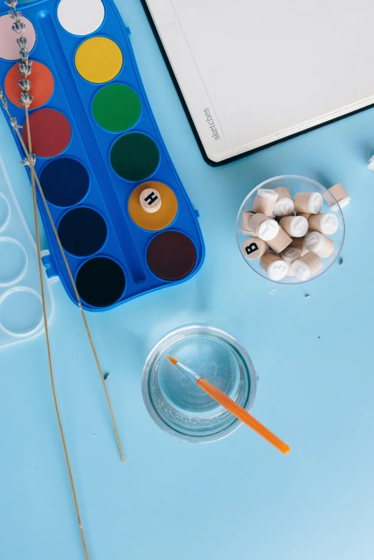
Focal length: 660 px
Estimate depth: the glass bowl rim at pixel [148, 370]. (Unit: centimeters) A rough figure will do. 41 centimeters
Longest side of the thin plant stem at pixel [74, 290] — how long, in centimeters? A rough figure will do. 22 centimeters
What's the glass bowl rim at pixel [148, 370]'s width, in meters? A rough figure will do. 0.07 meters
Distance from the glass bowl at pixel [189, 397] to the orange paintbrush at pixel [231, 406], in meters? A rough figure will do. 0.05 meters
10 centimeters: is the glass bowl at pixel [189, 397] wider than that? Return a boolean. false
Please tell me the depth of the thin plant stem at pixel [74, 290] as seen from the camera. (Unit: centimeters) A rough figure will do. 40 centimeters
